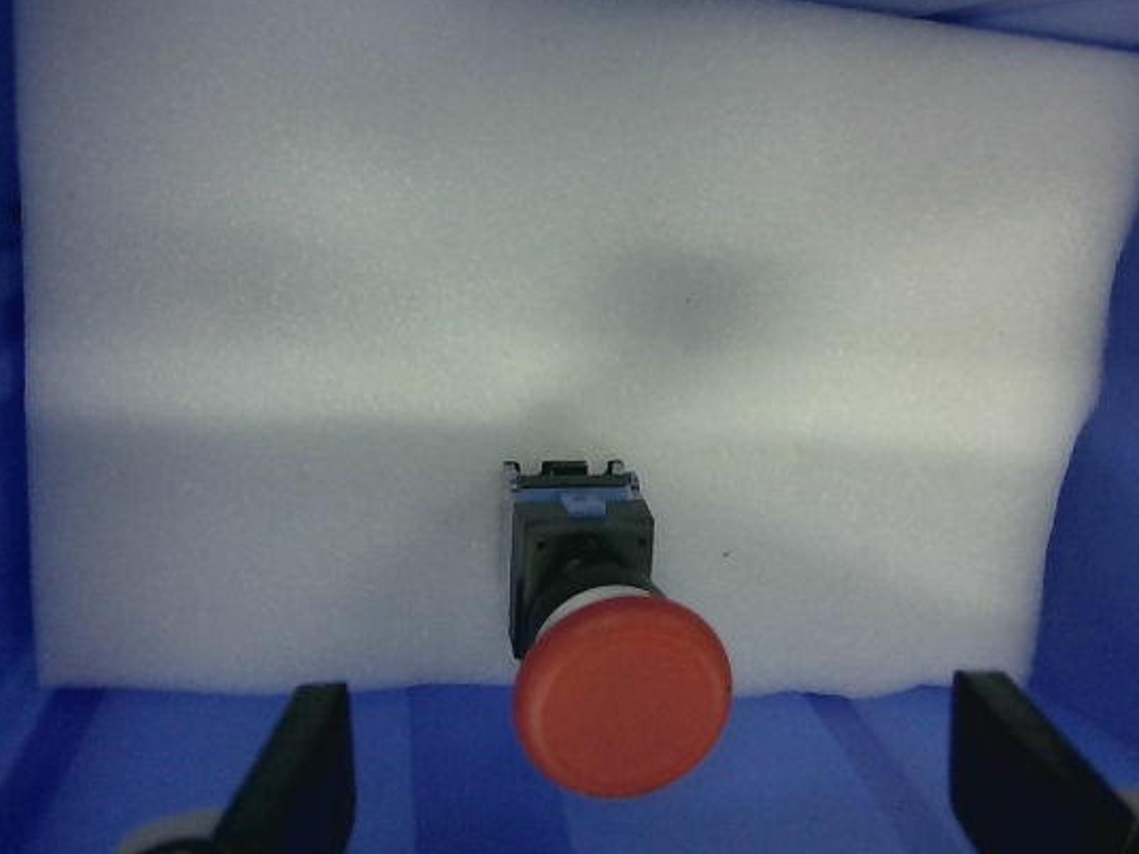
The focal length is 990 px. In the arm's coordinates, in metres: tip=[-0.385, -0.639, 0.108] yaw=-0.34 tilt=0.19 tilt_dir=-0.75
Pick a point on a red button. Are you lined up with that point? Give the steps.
Red button: pixel (625, 685)
Where the gripper would land: (634, 678)
Offset right in the picture ≈ -0.002 m
Offset up in the picture ≈ -0.002 m
Picture right, in the arm's axes = (cos(yaw), sin(yaw)) = (cos(-0.34), sin(-0.34)) = (0.943, -0.333)
Picture up, in the arm's axes = (-sin(yaw), cos(yaw)) = (0.333, 0.943)
Move = offset right × picture right + offset up × picture up = -0.002 × (0.943, -0.333) + (-0.002) × (0.333, 0.943) = (-0.003, -0.001) m
New position = tip + move = (-0.385, -0.639) + (-0.003, -0.001) = (-0.388, -0.640) m
Length of the move = √((-0.003)² + (-0.001)²) = 0.003 m
Lined up (within 0.02 m)? 0.003 < 0.02, so yes
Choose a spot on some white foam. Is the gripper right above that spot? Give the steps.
White foam: pixel (389, 221)
Where the gripper would land: (634, 678)
Offset right in the picture ≈ -0.036 m
Offset up in the picture ≈ 0.073 m
Picture right, in the arm's axes = (cos(yaw), sin(yaw)) = (cos(-0.34), sin(-0.34)) = (0.943, -0.333)
Picture up, in the arm's axes = (-sin(yaw), cos(yaw)) = (0.333, 0.943)
Move = offset right × picture right + offset up × picture up = -0.036 × (0.943, -0.333) + 0.073 × (0.333, 0.943) = (-0.010, 0.081) m
New position = tip + move = (-0.385, -0.639) + (-0.010, 0.081) = (-0.395, -0.558) m
Length of the move = √((-0.010)² + 0.081²) = 0.082 m
Lined up (within 0.02 m)? 0.082 ≥ 0.02, so no
